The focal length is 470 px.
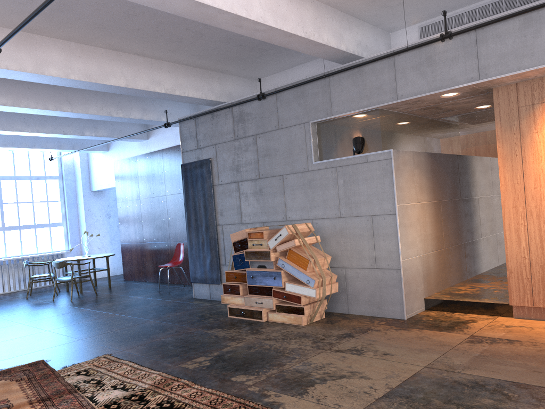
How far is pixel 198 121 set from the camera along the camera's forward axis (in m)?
8.40

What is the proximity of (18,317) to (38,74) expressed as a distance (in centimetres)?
465

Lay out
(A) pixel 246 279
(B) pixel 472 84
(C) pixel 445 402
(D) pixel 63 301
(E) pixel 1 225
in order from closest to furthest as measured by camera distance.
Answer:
(C) pixel 445 402
(B) pixel 472 84
(A) pixel 246 279
(D) pixel 63 301
(E) pixel 1 225

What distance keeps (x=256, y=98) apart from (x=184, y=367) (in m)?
4.20

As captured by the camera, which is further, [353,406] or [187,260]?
[187,260]

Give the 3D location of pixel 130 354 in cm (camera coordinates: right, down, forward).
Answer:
(-185, 160, 538)

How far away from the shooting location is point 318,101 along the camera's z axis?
21.7 feet

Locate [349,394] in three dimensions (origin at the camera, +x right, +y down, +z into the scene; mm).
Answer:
(455, 1423, 3728)

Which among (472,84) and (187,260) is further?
(187,260)

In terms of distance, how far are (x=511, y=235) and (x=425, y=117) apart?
94.6 inches

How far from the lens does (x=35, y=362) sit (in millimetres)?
5268

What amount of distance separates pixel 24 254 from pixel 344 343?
1072cm

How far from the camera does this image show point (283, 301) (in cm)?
646

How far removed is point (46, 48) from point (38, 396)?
4.26 meters

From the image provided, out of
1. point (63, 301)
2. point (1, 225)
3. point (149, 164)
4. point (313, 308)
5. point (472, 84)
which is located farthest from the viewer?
point (1, 225)

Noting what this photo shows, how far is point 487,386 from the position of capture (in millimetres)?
3669

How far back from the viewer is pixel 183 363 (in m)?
4.89

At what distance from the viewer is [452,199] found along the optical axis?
7.20 m

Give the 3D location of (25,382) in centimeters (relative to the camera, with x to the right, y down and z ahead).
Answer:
(-262, 164, 463)

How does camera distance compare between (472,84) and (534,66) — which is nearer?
(534,66)

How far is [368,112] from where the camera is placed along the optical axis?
6211mm

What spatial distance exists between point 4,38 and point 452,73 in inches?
179

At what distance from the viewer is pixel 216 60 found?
24.8 ft
